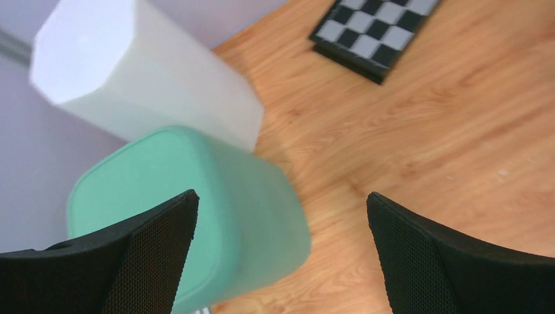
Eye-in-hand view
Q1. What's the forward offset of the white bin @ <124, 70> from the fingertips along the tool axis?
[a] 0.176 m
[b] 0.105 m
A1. [a]

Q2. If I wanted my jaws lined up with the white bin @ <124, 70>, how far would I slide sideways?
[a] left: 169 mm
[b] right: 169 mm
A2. [a]

